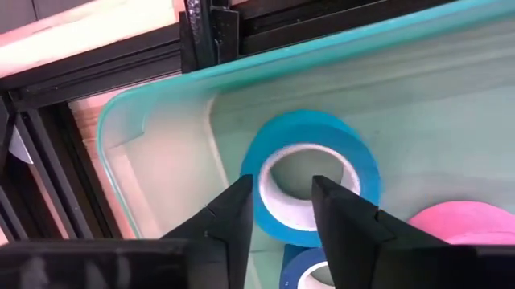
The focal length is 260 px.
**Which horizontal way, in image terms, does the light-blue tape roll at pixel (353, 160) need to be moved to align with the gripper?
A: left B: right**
A: left

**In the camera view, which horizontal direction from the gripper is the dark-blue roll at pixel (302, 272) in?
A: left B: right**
B: right

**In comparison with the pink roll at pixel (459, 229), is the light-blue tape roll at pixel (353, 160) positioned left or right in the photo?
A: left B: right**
A: left

